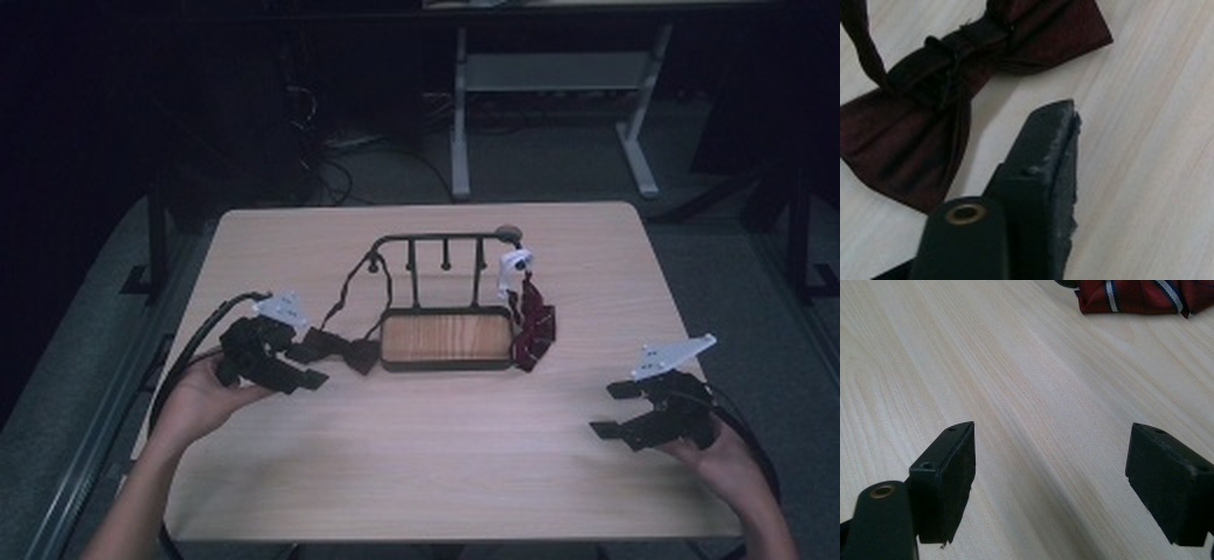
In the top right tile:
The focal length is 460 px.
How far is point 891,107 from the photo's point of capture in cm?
19.6

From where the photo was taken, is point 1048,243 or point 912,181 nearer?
point 1048,243

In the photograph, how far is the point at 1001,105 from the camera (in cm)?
20.6

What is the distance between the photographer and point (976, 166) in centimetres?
20.2

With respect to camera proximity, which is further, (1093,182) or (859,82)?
(859,82)

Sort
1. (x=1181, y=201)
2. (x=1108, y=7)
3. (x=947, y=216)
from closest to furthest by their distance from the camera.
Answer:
(x=947, y=216)
(x=1181, y=201)
(x=1108, y=7)

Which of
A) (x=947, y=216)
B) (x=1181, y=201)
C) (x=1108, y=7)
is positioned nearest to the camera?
(x=947, y=216)

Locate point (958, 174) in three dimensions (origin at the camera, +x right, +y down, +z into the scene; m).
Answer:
(-0.028, 0.014, 0.203)

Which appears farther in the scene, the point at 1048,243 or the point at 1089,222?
the point at 1089,222

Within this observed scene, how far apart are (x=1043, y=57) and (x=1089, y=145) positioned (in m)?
0.042

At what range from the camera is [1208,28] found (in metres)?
0.197

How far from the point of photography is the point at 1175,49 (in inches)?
7.79

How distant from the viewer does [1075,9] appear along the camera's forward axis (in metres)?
0.192

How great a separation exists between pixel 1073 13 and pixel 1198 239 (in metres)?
0.109

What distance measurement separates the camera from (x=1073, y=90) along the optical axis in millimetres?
202

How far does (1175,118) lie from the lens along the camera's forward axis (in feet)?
0.630

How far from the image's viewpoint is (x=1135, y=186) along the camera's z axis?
0.189 m

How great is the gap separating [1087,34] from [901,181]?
3.77 inches

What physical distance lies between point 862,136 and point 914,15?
2.44 inches

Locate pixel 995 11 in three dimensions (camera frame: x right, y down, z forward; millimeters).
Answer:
(-12, -50, 180)

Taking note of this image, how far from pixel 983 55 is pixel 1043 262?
123 mm

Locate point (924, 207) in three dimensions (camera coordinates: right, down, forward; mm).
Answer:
(-39, 27, 196)
